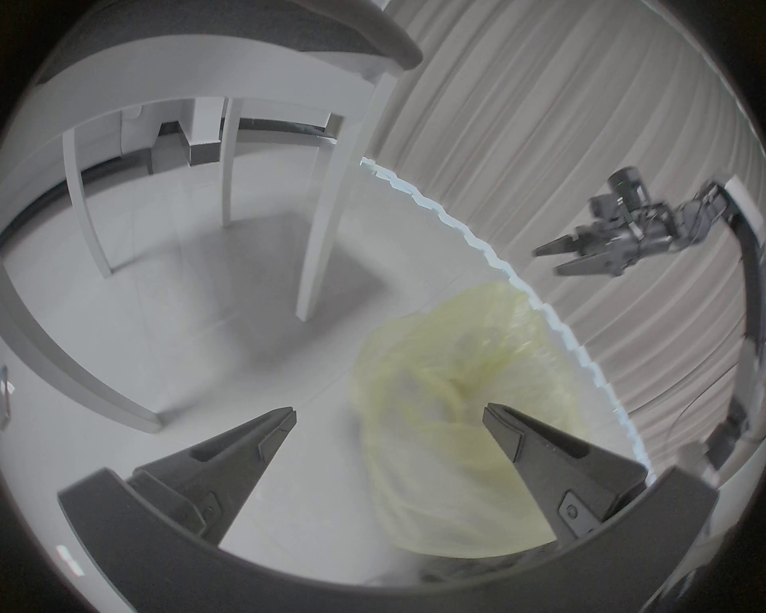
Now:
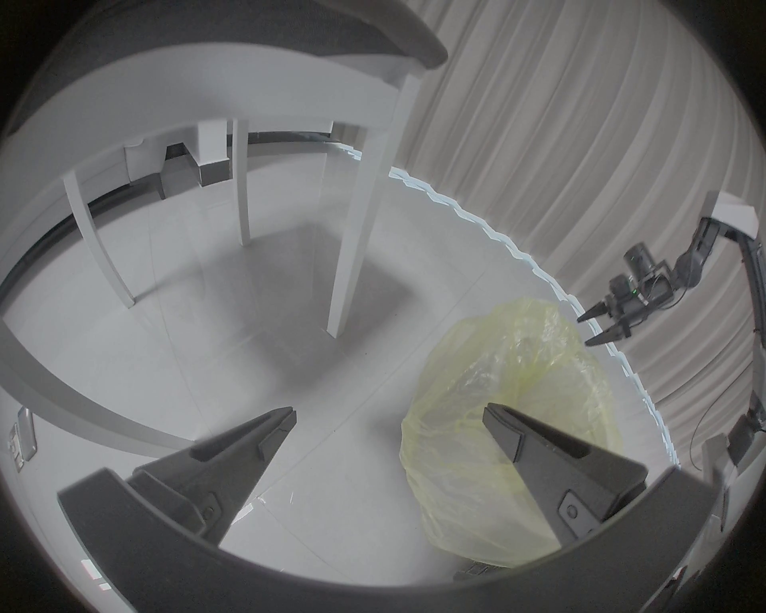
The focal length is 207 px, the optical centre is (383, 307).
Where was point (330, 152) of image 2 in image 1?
[323, 146]
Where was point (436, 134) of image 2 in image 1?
[427, 138]
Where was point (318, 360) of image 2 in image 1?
[285, 342]
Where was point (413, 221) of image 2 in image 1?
[395, 219]
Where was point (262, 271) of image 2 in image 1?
[239, 253]
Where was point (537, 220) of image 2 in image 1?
[517, 230]
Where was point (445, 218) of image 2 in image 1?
[428, 220]
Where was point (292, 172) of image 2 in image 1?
[281, 161]
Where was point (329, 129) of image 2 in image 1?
[324, 124]
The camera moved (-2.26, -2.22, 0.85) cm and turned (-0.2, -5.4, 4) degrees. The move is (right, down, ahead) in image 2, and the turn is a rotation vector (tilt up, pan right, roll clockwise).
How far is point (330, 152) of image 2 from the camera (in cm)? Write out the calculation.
Match in image 1: (323, 146)
Lens distortion: too large to triangulate
Depth ≈ 136.1 cm
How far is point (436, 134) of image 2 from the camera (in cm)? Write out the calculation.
Match in image 1: (427, 138)
Lens distortion: too large to triangulate
Depth ≈ 107.7 cm
